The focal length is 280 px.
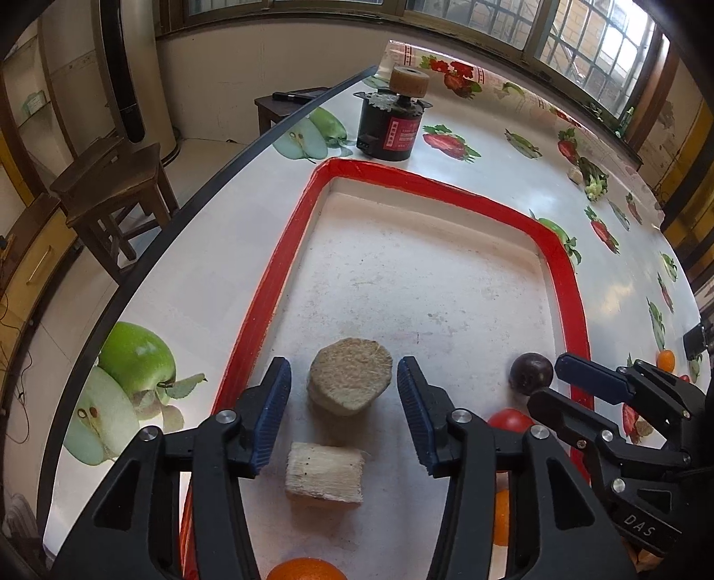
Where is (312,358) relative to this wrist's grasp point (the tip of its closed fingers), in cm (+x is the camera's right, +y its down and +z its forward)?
(-1.6, -0.1, 0.9)

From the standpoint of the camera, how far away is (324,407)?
4.60 inches

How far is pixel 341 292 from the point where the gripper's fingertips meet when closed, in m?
0.046

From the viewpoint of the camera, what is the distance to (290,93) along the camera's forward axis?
894 millimetres

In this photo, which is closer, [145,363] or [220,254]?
[145,363]

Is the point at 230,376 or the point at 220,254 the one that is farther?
the point at 220,254

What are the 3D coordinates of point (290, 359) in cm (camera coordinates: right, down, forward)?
(-2.7, 3.5, 13.8)

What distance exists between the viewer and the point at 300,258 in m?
0.169

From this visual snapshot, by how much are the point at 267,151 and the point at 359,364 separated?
0.177 meters

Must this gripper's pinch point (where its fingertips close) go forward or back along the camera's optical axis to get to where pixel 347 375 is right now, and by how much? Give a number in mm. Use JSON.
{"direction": "back", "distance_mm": 21}

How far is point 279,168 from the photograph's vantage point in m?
0.193

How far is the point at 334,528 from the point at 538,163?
49.8 centimetres

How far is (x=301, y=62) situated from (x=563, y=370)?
1.491 m

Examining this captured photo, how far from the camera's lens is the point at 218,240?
15.3 cm

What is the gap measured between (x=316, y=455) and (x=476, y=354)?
109 mm

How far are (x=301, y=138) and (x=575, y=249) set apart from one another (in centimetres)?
30.8

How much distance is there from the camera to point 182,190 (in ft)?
4.167

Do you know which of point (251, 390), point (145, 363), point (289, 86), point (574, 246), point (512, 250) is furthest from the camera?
point (289, 86)

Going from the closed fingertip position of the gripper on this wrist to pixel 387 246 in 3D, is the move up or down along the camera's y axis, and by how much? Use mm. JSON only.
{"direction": "up", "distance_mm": 66}

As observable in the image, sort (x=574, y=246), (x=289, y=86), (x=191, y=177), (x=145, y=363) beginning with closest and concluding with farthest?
(x=145, y=363) → (x=574, y=246) → (x=289, y=86) → (x=191, y=177)

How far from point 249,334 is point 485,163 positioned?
0.316 metres

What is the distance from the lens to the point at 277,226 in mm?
174

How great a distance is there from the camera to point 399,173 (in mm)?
183

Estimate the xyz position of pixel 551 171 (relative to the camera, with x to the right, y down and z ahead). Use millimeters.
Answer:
(334, -193, 314)

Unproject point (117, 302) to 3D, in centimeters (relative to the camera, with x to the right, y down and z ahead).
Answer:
(-13.1, 0.6, 12.0)

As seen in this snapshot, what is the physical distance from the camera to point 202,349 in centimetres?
13.1

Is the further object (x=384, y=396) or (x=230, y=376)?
(x=384, y=396)
